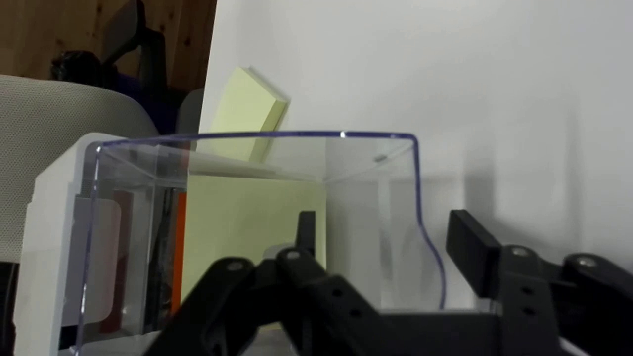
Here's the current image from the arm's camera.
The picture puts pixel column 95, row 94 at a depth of 80.9 cm.
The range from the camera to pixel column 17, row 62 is 150.1 cm.
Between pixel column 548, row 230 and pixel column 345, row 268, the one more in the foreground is pixel column 548, row 230.
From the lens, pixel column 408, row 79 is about 19.4 cm away.
